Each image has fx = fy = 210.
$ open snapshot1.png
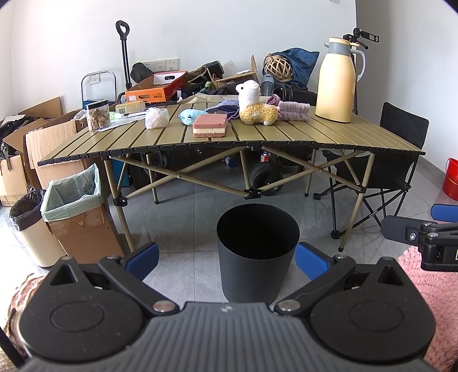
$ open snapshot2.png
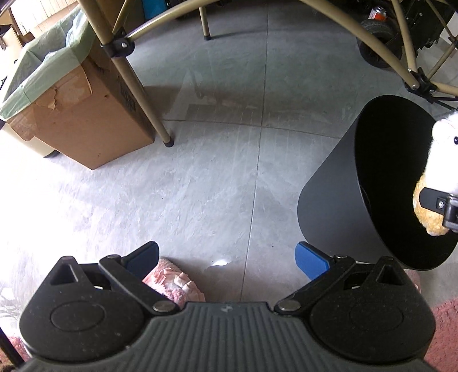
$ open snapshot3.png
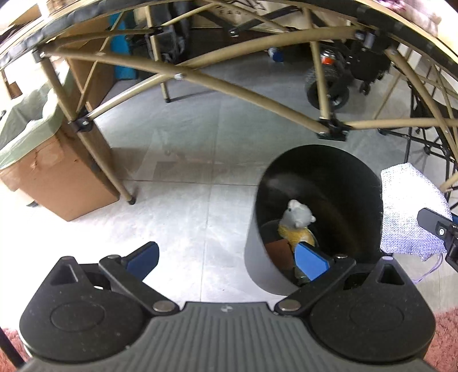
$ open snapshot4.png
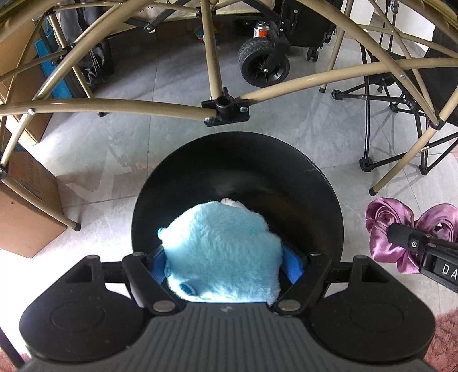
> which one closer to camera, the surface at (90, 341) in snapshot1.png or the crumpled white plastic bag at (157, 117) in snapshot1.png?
surface at (90, 341) in snapshot1.png
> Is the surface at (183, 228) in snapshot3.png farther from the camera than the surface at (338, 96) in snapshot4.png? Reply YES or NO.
NO
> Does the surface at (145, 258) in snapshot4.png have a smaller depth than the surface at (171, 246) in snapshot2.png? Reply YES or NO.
YES
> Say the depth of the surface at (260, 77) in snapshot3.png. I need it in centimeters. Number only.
83.1
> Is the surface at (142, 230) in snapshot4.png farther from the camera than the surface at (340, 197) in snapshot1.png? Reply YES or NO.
NO
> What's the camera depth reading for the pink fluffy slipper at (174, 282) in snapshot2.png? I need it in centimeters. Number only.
36.7
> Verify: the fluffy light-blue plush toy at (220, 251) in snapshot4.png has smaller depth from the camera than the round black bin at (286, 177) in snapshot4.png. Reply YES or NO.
YES
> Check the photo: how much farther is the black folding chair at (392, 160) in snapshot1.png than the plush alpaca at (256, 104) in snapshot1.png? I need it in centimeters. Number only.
22.3
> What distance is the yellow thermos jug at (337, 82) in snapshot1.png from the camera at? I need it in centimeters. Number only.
59.7
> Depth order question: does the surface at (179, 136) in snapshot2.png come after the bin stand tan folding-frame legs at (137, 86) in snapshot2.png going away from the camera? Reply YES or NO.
YES
